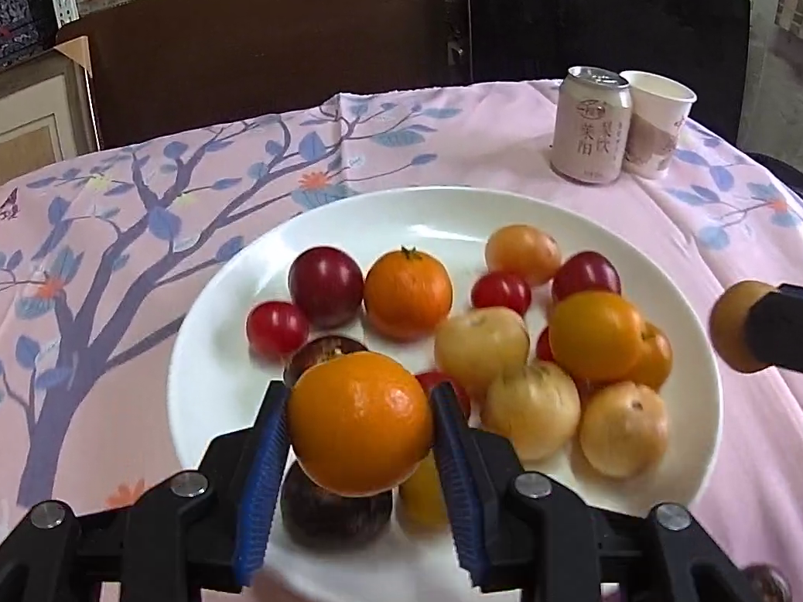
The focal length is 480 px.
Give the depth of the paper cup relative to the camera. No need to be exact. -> ~12 inches.
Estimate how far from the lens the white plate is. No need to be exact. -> ~6 inches.
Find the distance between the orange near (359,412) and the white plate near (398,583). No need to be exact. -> ~3 inches.
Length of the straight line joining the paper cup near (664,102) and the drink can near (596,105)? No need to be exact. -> ~3 inches.
